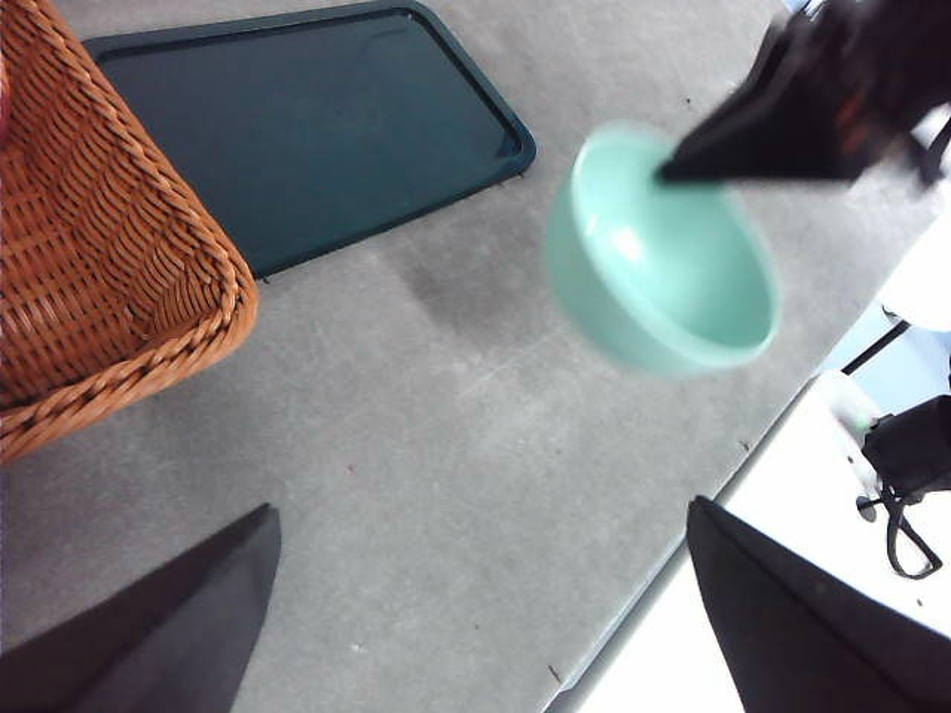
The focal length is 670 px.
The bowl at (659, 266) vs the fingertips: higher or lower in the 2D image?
In the 2D image, the bowl at (659, 266) appears higher than the fingertips.
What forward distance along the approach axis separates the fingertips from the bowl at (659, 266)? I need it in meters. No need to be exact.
About 0.25 meters along the axis.
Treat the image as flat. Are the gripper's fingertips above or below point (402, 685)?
In the image, the gripper's fingertips are above point (402, 685).
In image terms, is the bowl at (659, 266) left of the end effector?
no
